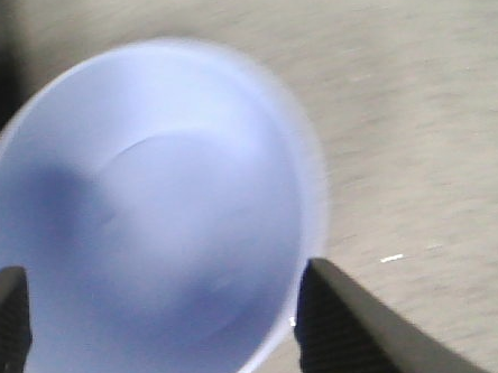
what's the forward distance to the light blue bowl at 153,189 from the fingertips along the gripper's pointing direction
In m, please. about 0.168 m
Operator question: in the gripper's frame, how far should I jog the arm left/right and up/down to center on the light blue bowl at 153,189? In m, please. left by 0.006 m; down by 0.050 m
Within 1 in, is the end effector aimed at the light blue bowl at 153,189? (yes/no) no
